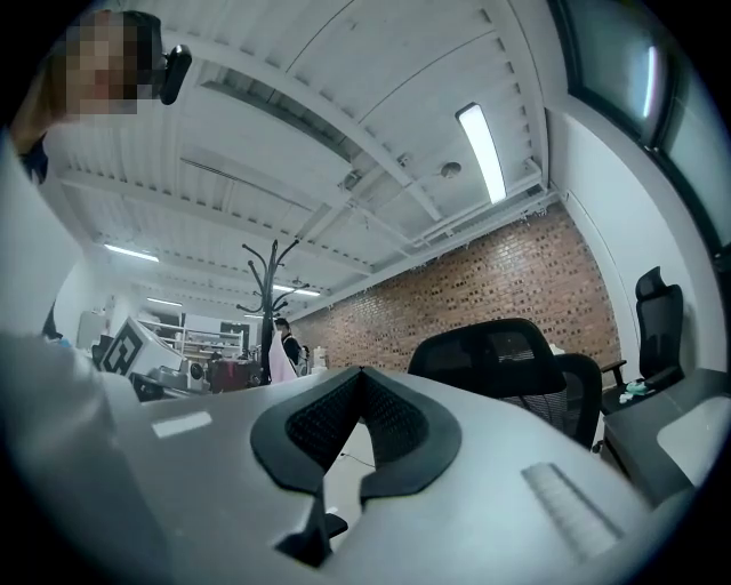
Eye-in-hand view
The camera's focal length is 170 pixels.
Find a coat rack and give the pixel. x=271, y=301
